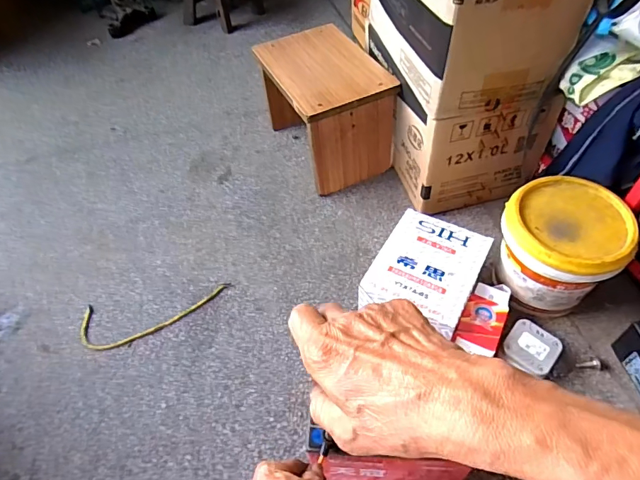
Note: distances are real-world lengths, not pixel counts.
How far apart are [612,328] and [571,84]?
39.1 cm

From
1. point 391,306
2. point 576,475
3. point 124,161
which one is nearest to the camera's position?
point 576,475

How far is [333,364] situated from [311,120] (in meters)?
0.606

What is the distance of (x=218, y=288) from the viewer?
794 mm

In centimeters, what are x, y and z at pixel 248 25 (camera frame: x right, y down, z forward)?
(-23.9, -72.0, 143.5)

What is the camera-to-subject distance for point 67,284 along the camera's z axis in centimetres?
82.7

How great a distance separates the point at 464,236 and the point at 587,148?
22.4 centimetres

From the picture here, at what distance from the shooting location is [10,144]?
1.140 meters

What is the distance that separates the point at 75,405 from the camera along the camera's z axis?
26.51 inches

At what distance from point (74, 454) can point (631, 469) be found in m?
0.707

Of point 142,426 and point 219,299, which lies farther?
point 219,299

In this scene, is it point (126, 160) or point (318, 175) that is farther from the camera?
point (126, 160)

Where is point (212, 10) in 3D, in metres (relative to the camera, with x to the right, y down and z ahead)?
(-0.383, -0.815, 1.516)

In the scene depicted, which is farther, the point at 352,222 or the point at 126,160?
the point at 126,160

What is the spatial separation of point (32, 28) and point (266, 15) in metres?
0.948

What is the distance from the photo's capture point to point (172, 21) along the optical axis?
149.2 centimetres

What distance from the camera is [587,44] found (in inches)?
24.42

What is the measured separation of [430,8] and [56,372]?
0.819 metres

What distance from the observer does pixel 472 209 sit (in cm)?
87.2

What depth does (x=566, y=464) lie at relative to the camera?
17.0cm

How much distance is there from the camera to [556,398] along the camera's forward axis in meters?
0.191

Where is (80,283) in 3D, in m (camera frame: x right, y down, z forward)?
(-0.462, 0.084, 0.824)

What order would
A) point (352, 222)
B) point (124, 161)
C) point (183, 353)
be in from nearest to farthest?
1. point (183, 353)
2. point (352, 222)
3. point (124, 161)
